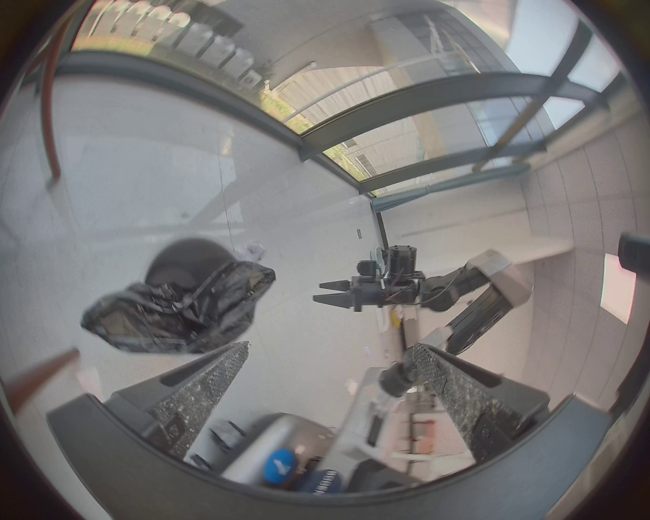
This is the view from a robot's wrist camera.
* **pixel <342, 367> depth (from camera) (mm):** 1141
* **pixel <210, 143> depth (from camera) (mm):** 574
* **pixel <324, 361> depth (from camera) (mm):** 984
